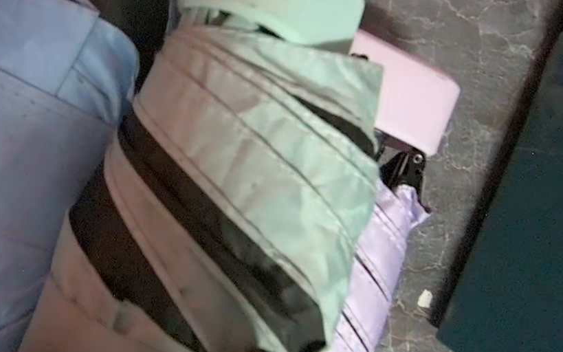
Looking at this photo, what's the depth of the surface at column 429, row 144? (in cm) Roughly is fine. The surface at column 429, row 144 sits about 17 centimeters away.
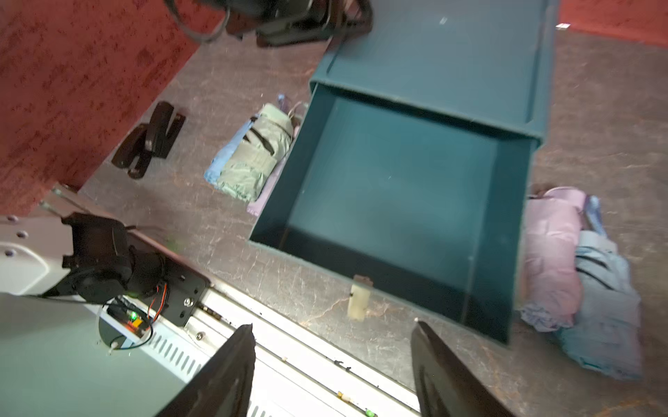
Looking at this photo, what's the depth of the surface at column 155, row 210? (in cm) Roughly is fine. The surface at column 155, row 210 sits about 44 centimeters away.
